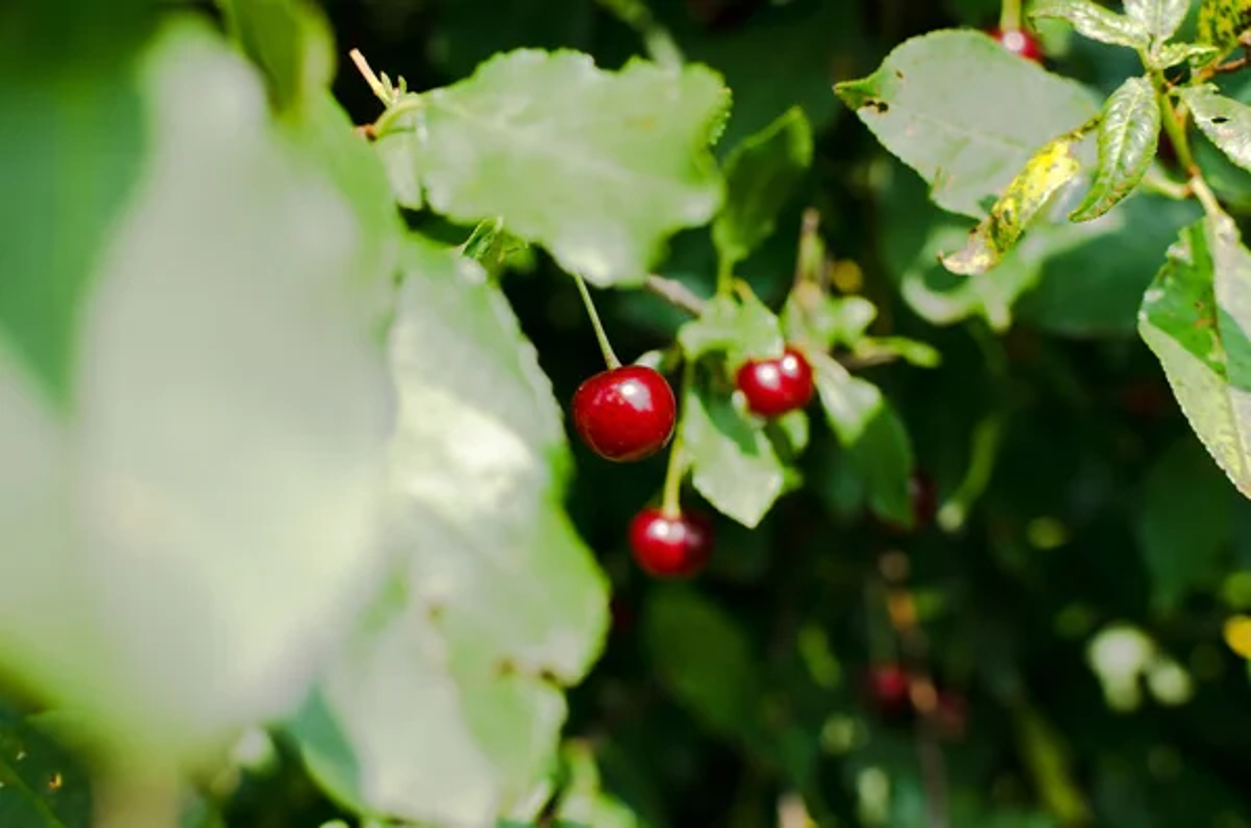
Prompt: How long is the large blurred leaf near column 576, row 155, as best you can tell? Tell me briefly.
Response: Somewhere around 4.8 centimetres.

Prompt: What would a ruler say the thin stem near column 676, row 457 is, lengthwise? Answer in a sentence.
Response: That's around 3.1 centimetres.

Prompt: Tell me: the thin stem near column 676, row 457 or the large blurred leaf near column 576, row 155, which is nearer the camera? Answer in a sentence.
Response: I'd say the large blurred leaf.

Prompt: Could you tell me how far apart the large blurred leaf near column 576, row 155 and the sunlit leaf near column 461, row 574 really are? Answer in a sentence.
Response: The distance is about 6.2 centimetres.

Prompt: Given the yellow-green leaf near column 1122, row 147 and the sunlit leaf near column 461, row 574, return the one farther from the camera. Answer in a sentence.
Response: The yellow-green leaf is the farther one.

